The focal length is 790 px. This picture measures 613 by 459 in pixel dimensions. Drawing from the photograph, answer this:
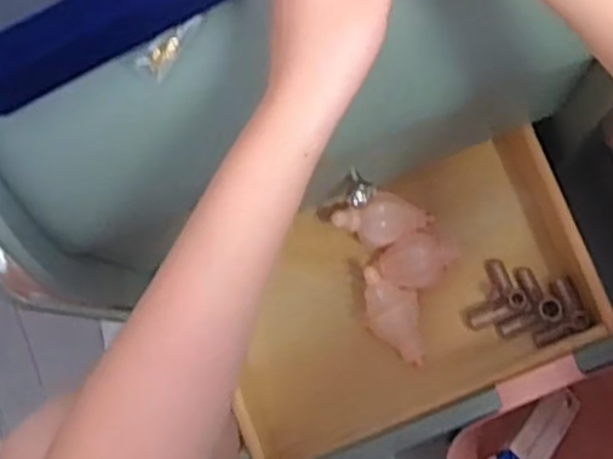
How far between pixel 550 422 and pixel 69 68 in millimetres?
523

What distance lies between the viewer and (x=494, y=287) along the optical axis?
727 millimetres

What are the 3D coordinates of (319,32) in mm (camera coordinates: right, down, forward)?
(7, -89, 359)

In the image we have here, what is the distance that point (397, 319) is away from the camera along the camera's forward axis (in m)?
0.692

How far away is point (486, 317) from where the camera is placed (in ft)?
2.347

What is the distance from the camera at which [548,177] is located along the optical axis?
681 mm

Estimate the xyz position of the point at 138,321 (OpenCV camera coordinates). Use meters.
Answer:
(-0.070, 0.040, 0.356)

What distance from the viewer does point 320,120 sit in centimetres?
35.5

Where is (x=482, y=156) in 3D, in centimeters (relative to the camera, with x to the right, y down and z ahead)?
(17.8, -7.3, 77.1)

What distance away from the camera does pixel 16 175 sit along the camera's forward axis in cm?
48.5

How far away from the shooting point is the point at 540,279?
72.4cm

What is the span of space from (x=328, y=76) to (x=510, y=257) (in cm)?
43.9

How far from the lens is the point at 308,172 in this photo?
0.358 meters

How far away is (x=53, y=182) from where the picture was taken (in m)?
0.497
